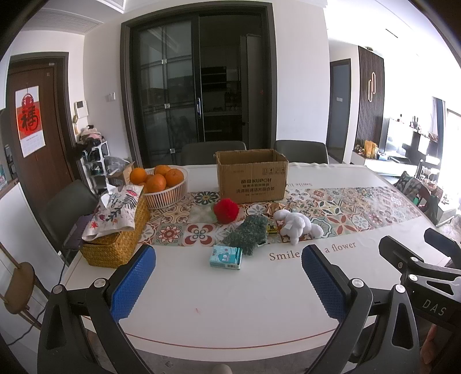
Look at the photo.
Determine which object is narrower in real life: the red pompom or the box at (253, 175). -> the red pompom
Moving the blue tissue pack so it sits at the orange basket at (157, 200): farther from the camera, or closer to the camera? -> farther
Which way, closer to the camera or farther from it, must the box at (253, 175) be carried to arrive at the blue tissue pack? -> closer
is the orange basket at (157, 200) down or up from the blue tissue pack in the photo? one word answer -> up
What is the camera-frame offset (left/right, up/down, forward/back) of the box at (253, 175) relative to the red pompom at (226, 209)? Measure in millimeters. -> 88 millimeters right, then 105 millimeters up, then 52 millimeters forward
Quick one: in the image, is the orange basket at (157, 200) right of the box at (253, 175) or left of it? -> left
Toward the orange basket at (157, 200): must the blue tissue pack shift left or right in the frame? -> left
